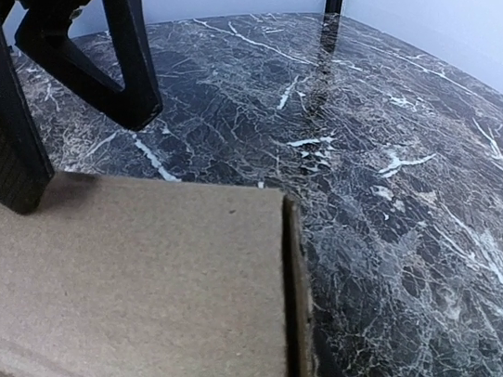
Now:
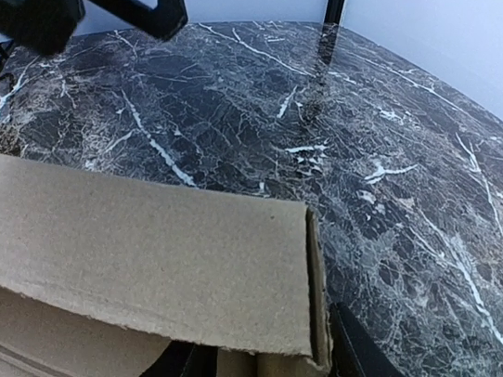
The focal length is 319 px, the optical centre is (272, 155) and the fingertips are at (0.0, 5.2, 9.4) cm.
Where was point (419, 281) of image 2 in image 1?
[449, 289]
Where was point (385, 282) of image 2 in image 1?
[410, 294]
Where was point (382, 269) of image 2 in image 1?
[406, 278]
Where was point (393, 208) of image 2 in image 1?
[414, 204]
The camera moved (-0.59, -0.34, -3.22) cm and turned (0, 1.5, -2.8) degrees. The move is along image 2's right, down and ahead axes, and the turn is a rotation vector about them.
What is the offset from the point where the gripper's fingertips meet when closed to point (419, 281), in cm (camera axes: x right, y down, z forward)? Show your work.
In image 1: (449, 289)
Lens distortion: too large to triangulate
Estimated depth ≈ 18.0 cm
Right of the camera ≈ 9.6 cm
Down from the camera ≈ 8.1 cm
From the fingertips = (right, down, depth) - fingertips = (9.6, 8.1, 18.0) - (0.0, 5.2, 9.4) = (9.6, 2.9, 8.6) cm
Would the fingertips close on that exact spot? no
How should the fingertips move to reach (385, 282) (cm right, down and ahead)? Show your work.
In image 1: (410, 294)
Lens distortion: too large to triangulate
Estimated depth ≈ 17.8 cm
Right of the camera ≈ 7.0 cm
Down from the camera ≈ 7.8 cm
From the fingertips = (right, down, depth) - fingertips = (7.0, 7.8, 17.8) - (0.0, 5.2, 9.4) = (7.0, 2.6, 8.4) cm
Would the fingertips close on that exact spot? no
